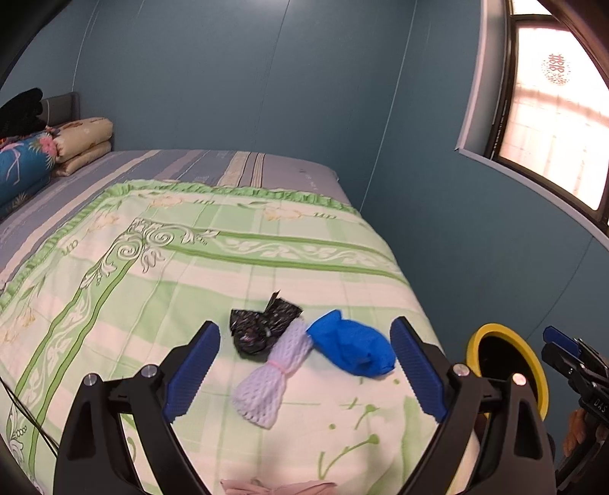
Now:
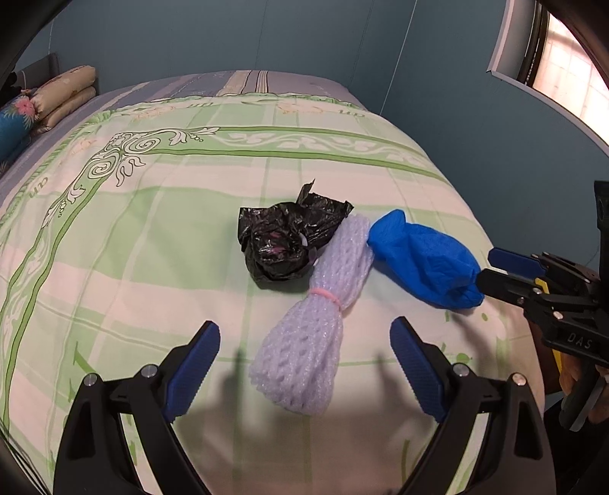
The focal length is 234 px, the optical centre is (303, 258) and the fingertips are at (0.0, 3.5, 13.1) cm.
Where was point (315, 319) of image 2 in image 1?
[266, 376]
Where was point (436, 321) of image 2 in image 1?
[352, 384]
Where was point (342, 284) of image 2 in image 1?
[284, 360]
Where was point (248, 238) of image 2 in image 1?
[235, 330]
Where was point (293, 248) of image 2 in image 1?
[260, 337]
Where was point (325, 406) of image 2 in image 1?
[271, 422]
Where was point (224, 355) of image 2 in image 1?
[218, 392]
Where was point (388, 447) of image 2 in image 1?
[310, 454]
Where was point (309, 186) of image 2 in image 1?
[276, 294]
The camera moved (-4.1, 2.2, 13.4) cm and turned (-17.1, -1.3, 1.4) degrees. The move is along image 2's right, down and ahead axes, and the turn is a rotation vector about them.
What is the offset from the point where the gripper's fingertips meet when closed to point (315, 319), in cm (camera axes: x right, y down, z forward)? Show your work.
Match in image 1: (266, 376)
Lens distortion: too large to triangulate
Depth ≈ 13.2 cm
Right of the camera = (x - centre x) · depth / focal length = (315 - 303) · 13.2 / 234 = 0.7 cm
Down from the camera = (y - centre y) · depth / focal length = (319 - 258) · 13.2 / 234 = 3.4 cm
Offset = (right, down, depth) - fingertips = (0.7, 3.4, 13.2) - (0.0, 3.5, 13.1) = (0.7, -0.1, 0.1) cm
Between the fingers? yes
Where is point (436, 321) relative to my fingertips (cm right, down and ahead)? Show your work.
Match in image 1: (352, 384)
Lens distortion: too large to triangulate
Depth ≈ 17.4 cm
Right of the camera ≈ 11.5 cm
Down from the camera ≈ 5.5 cm
Offset = (right, down, depth) - fingertips = (11.5, 5.5, 17.4) - (0.0, 3.5, 13.1) = (11.5, 2.0, 4.3) cm
Between the fingers? no
